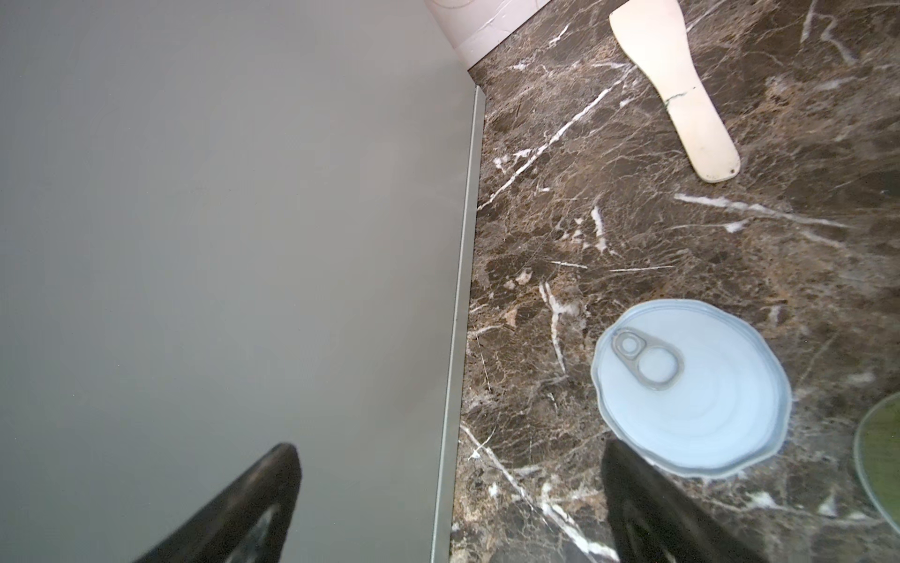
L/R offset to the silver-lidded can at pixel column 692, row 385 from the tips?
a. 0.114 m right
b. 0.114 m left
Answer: a
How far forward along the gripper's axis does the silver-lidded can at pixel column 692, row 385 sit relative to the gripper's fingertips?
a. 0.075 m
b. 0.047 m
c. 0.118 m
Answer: b
